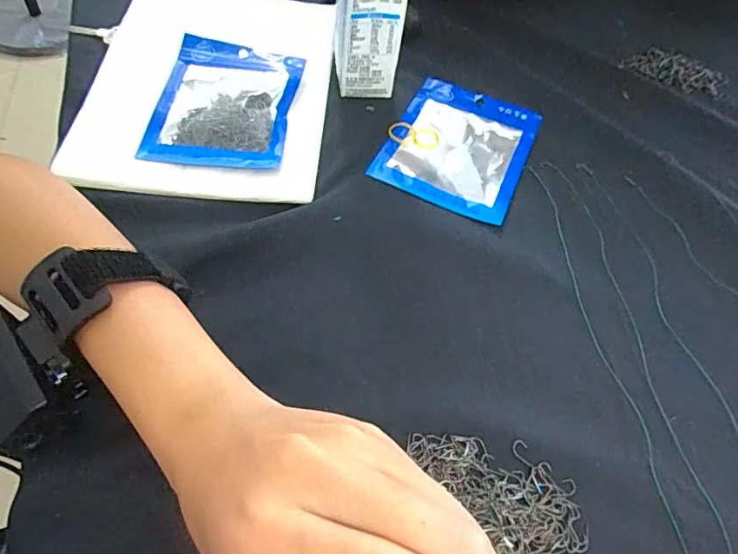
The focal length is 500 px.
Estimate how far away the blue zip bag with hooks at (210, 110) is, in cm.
37.1
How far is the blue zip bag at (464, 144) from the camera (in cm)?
37.8
